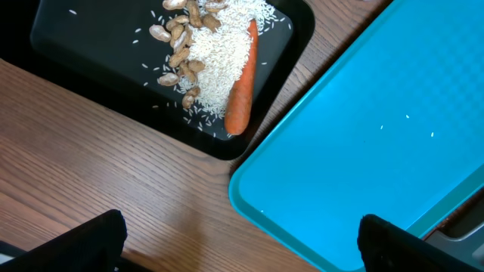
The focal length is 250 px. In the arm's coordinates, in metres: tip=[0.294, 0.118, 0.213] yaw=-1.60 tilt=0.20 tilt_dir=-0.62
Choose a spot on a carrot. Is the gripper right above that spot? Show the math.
Carrot: at (239, 105)
Where the gripper would land: (222, 115)
Offset right in the picture ≈ 0.019 m
Offset up in the picture ≈ 0.014 m
Picture right, in the arm's axes = (cos(yaw), sin(yaw)) = (cos(-1.60), sin(-1.60)) = (-0.029, -1.000)
Picture up, in the arm's axes = (-sin(yaw), cos(yaw)) = (1.000, -0.029)
Move = offset right * picture right + offset up * picture up = 0.019 * (-0.029, -1.000) + 0.014 * (1.000, -0.029) = (0.013, -0.019) m
Target = tip + move = (0.294, 0.118) + (0.013, -0.019) = (0.307, 0.099) m
Length of the move = sqrt(0.013^2 + (-0.019)^2) = 0.023 m
Lined up (within 0.02 m)? 0.023 >= 0.02, so no
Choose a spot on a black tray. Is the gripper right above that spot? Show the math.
Black tray: at (85, 40)
Where the gripper would land: (222, 115)
Offset right in the picture ≈ -0.146 m
Offset up in the picture ≈ 0.081 m
Picture right, in the arm's axes = (cos(yaw), sin(yaw)) = (cos(-1.60), sin(-1.60)) = (-0.029, -1.000)
Picture up, in the arm's axes = (-sin(yaw), cos(yaw)) = (1.000, -0.029)
Move = offset right * picture right + offset up * picture up = -0.146 * (-0.029, -1.000) + 0.081 * (1.000, -0.029) = (0.085, 0.144) m
Target = tip + move = (0.294, 0.118) + (0.085, 0.144) = (0.379, 0.262) m
Length of the move = sqrt(0.085^2 + 0.144^2) = 0.167 m
Lined up (within 0.02 m)? 0.167 >= 0.02, so no
